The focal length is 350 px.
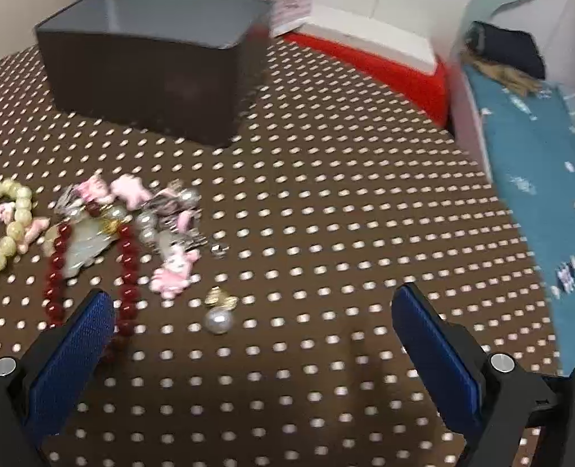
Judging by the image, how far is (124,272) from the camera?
0.146 metres

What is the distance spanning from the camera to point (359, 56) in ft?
3.651

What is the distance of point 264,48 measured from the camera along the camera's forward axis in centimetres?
22.1

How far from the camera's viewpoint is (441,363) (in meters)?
0.082

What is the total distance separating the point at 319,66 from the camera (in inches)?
11.25

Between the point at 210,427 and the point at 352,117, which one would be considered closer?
the point at 210,427

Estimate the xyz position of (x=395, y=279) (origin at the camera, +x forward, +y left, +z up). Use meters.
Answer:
(0.174, -0.056, -0.024)

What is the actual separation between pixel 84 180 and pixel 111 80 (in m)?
0.063

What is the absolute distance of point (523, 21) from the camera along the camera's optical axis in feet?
3.328

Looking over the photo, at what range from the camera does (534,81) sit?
996mm

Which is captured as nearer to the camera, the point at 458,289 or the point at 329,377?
the point at 329,377

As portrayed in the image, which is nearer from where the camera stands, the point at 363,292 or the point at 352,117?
the point at 363,292

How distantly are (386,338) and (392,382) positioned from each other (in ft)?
0.071

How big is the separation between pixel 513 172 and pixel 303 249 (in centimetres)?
81.6

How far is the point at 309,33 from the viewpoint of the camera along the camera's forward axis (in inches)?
44.20

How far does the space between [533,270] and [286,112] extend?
0.207 meters

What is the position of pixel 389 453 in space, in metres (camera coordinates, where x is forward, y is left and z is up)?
(0.123, -0.045, -0.094)
